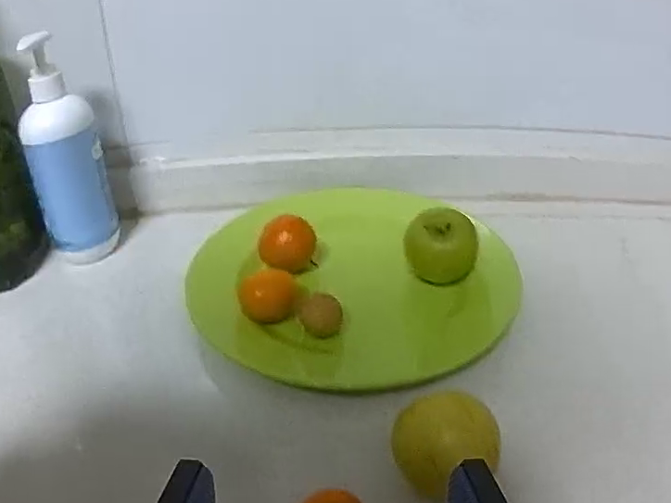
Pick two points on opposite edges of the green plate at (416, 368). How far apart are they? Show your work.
Physical size ≈ 21.9 cm
Opposite edges: (184, 290), (522, 290)
Size in the image = 522 - 184 = 338 px
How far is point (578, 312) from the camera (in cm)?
36.4
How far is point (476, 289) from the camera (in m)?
0.366
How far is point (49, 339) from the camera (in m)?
0.364
